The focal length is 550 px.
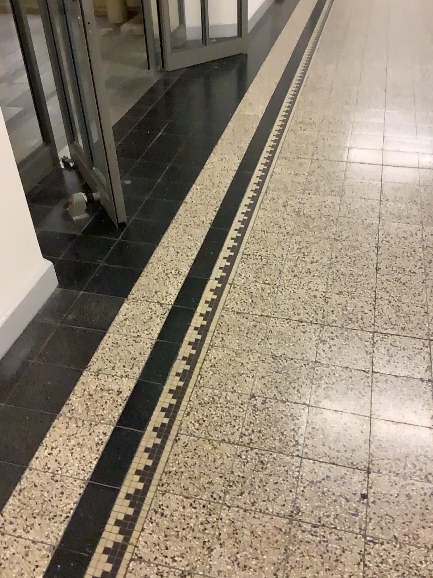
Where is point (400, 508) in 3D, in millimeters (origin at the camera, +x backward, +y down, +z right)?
(-1567, 621, 523)

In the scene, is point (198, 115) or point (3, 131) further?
point (198, 115)

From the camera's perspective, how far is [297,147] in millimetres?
3348

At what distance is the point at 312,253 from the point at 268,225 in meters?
0.31

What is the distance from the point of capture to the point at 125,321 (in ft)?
7.21

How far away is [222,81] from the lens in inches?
170

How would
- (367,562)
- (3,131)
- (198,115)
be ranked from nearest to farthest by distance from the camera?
(367,562) < (3,131) < (198,115)

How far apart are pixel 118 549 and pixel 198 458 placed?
346 millimetres

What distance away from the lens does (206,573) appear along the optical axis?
1.46 m

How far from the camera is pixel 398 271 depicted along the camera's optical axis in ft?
7.86

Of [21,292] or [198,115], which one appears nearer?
[21,292]

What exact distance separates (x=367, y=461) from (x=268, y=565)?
1.44 feet

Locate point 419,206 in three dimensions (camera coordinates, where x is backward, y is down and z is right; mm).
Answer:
(-2792, -420, 1038)

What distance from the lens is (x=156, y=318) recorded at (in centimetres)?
221

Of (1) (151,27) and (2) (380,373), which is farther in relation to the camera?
(1) (151,27)

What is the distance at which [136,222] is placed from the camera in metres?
2.75

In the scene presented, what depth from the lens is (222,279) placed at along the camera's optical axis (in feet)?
7.84

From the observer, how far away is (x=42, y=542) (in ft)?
5.00

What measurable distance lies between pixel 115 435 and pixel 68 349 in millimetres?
445

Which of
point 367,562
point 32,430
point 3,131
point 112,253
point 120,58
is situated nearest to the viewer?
point 367,562

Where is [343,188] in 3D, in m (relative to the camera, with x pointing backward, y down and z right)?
(-2.95, -0.54, 0.69)

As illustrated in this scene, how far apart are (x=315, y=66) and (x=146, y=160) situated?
6.81 feet

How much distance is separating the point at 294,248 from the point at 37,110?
163 centimetres
